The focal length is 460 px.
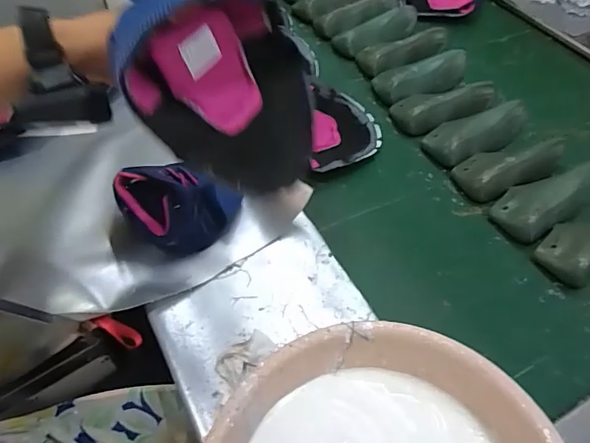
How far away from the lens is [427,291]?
0.654 m

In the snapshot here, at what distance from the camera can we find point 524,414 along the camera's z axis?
1.339ft

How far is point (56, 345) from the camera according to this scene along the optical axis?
1.858ft

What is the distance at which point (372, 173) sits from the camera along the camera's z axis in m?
0.794

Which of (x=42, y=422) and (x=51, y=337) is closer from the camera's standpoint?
(x=42, y=422)

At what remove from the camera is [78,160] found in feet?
2.412

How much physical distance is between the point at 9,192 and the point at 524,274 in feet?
2.511

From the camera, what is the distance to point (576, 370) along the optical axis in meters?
0.586

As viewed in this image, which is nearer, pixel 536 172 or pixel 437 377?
pixel 437 377

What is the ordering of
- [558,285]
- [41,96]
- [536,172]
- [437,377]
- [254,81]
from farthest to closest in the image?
[536,172] → [558,285] → [437,377] → [254,81] → [41,96]

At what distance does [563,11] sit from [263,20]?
1.079 meters

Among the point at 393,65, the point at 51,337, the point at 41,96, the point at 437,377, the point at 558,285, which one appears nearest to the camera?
the point at 41,96

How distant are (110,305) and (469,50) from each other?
3.089 feet

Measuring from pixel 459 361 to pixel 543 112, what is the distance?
28.61 inches

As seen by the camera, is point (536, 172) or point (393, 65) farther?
point (393, 65)

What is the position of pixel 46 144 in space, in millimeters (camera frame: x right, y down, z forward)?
(-405, -126, 751)

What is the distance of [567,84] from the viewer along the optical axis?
3.267ft

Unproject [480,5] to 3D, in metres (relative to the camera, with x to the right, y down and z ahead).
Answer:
(0.456, -0.530, 1.129)

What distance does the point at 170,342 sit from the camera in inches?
21.87

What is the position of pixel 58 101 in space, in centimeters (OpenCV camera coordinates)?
(-18.7, -9.5, 36.5)

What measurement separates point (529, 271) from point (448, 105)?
0.340 meters

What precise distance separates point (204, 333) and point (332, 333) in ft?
0.635

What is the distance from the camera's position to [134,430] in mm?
523
